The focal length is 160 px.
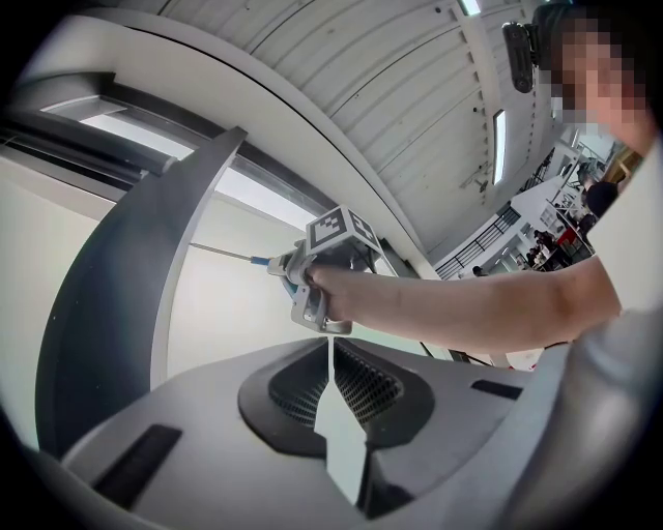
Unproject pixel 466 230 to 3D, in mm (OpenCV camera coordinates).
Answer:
(3273, -783, 2994)

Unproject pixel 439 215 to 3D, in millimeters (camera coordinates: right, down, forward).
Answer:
(1890, -811, 2302)

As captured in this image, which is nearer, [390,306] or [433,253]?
[390,306]

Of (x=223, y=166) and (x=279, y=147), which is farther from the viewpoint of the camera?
(x=279, y=147)

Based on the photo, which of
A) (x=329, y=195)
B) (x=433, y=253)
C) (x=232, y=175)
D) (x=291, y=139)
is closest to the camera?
(x=232, y=175)

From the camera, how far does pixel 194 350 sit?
16.2 centimetres

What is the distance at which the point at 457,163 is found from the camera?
1510mm

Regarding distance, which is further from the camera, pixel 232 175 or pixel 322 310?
pixel 232 175

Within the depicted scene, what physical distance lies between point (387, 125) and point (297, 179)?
38.03 inches

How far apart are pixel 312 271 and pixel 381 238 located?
173.3 cm

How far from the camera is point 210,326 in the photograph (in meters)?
0.20

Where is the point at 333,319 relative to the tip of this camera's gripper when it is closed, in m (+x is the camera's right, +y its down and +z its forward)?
(-0.003, 0.023, 0.095)

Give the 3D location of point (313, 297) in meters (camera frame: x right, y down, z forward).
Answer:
(-0.021, 0.046, 0.204)

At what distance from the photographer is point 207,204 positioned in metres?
0.34

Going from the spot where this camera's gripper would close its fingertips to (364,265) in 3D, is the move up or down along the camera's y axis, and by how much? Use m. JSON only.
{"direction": "up", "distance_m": 0.050}

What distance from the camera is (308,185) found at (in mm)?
1028

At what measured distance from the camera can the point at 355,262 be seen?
25.1 cm

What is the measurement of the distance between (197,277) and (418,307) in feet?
1.09

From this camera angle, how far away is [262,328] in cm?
26.4

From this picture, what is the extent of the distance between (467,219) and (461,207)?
0.70 metres

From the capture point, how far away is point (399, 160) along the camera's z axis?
1.36 metres

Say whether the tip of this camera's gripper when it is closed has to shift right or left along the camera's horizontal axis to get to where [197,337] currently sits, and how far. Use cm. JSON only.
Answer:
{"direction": "left", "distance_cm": 19.9}

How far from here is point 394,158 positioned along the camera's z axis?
52.51 inches

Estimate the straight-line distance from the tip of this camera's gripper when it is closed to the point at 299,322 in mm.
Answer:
100

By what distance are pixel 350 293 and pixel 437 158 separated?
7.096 ft

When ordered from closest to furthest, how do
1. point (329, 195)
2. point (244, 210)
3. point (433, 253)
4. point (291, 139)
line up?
point (244, 210) → point (291, 139) → point (329, 195) → point (433, 253)

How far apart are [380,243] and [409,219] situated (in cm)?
81.7
